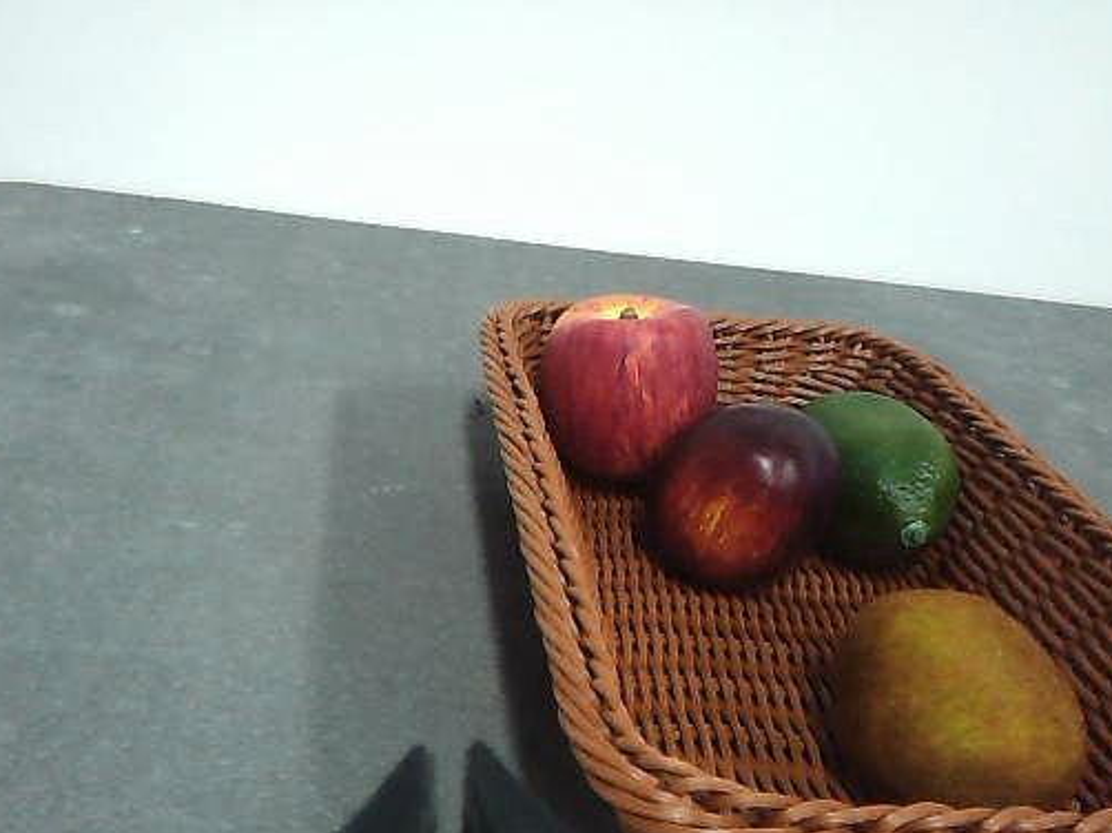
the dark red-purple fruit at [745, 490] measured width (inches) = 2.3
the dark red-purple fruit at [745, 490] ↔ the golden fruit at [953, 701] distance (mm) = 97
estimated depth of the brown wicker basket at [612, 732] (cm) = 21.2
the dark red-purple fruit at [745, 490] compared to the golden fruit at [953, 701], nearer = golden fruit
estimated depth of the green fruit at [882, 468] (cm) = 35.0
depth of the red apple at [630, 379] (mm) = 364
